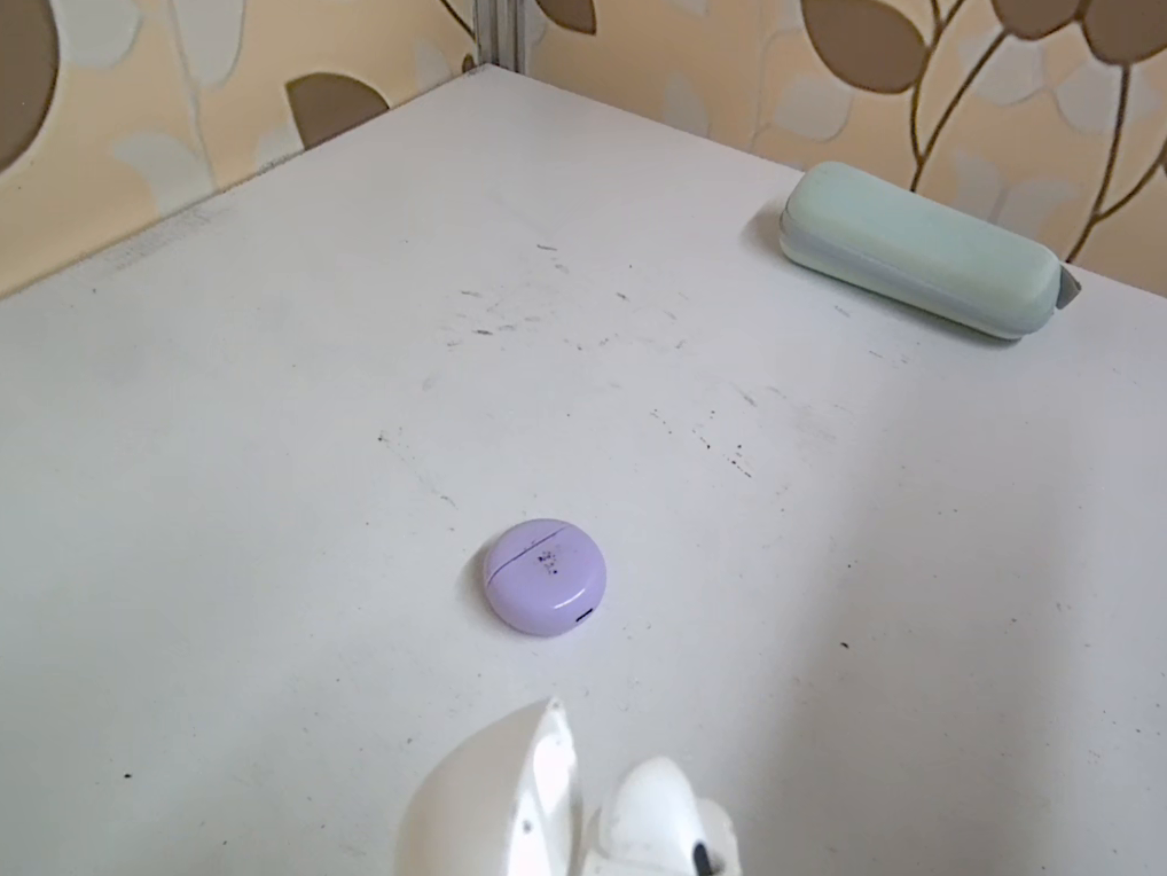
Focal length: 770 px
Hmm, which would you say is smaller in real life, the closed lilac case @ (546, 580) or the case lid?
The case lid
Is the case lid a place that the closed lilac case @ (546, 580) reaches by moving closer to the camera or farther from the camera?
Closer
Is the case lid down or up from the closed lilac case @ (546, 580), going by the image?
Down
